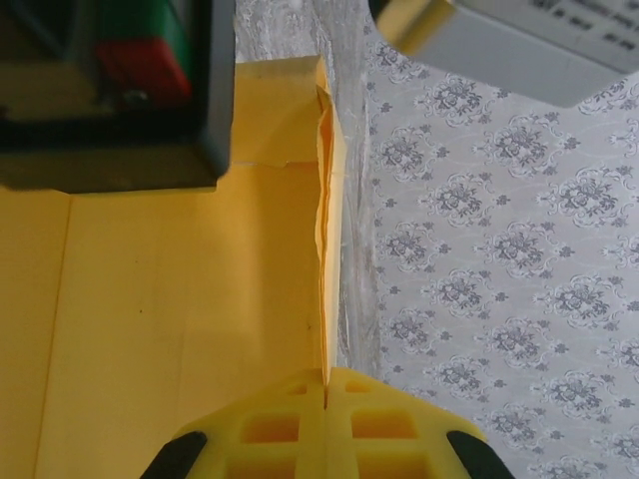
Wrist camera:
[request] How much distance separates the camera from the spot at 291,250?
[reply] About 12.2cm
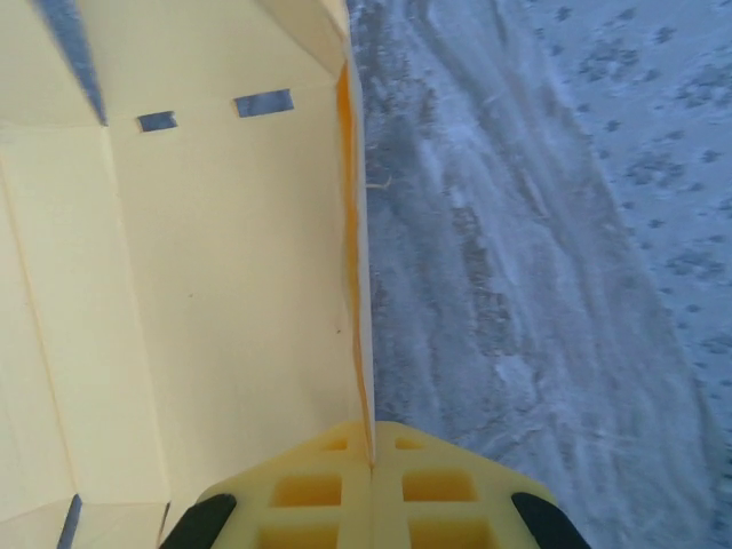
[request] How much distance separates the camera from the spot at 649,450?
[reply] About 44.6cm
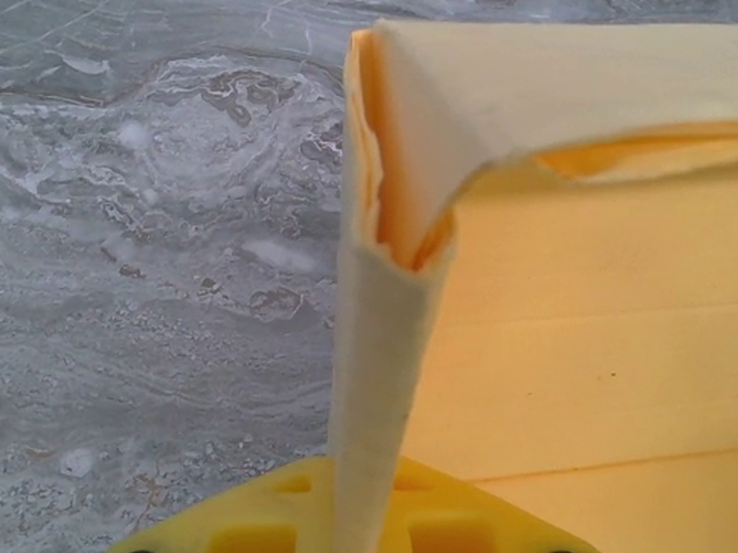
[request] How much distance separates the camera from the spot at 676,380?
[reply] About 11.5cm
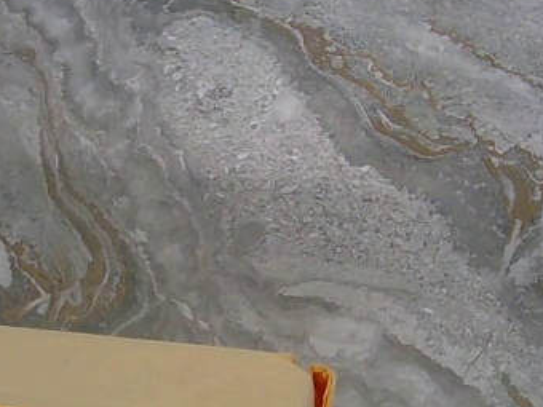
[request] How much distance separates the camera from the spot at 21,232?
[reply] About 23.7cm
